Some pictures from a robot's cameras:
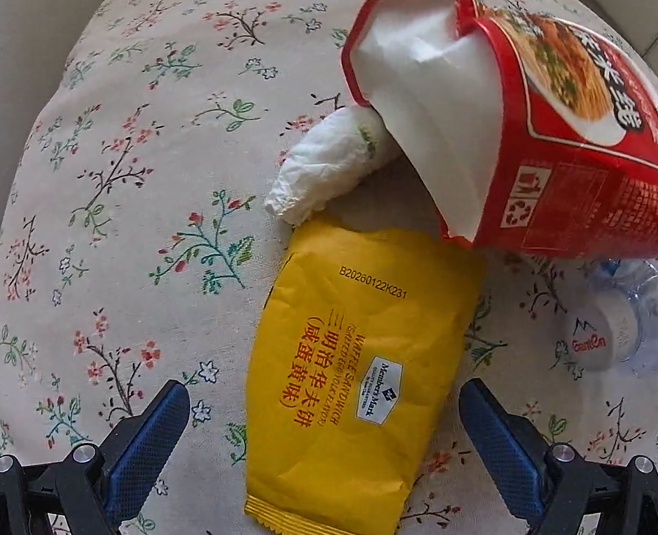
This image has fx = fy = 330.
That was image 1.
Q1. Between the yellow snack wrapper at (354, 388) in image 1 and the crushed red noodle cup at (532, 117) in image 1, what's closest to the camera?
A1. crushed red noodle cup

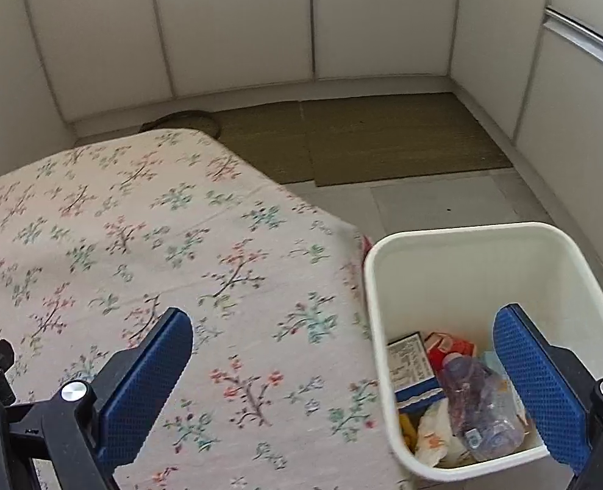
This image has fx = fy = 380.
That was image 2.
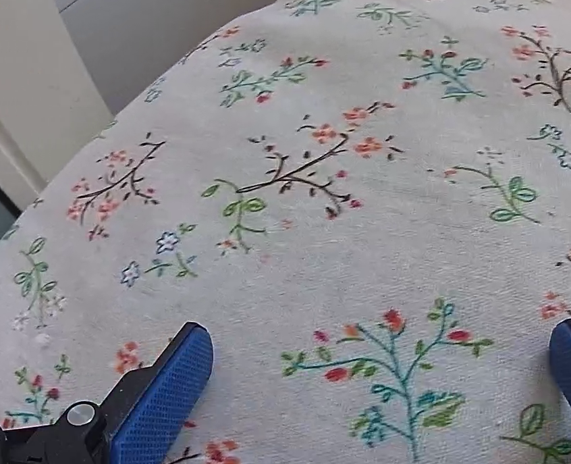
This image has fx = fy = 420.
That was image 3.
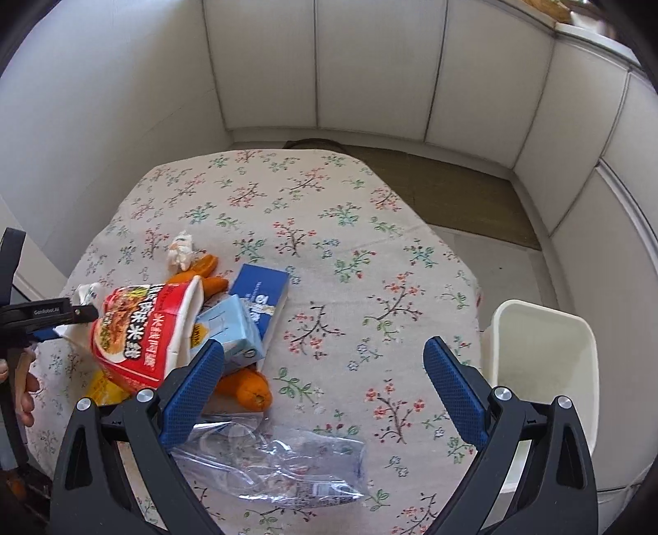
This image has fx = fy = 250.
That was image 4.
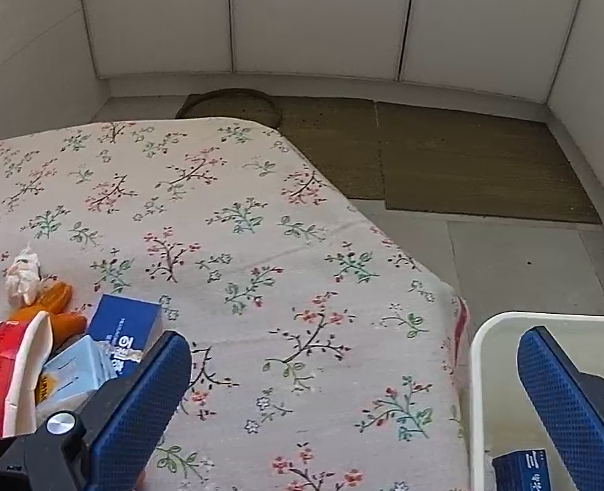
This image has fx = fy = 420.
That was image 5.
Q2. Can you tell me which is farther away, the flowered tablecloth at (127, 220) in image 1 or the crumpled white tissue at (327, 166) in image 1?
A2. flowered tablecloth

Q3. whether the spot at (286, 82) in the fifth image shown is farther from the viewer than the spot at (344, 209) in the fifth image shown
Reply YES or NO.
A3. YES

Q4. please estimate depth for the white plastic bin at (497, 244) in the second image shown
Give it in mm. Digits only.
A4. 344

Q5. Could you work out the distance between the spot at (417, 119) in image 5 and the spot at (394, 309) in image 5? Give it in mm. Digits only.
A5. 768

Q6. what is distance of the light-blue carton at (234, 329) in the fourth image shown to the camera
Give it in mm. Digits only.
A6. 177

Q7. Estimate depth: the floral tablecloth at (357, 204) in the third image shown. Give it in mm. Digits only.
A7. 142

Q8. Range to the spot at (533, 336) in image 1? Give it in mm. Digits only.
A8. 123

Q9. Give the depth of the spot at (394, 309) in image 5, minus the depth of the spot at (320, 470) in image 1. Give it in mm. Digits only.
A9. 210

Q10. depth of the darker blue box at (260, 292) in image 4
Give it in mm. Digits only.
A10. 239

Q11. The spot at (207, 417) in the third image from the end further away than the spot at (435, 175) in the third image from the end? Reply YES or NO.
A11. NO

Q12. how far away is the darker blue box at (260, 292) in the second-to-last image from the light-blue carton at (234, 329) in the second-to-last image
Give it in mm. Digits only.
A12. 66

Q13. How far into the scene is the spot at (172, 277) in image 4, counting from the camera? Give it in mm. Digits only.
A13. 249

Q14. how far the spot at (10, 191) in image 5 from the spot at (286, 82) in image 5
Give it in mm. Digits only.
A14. 743

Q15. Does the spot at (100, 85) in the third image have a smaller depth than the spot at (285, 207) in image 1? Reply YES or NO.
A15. NO

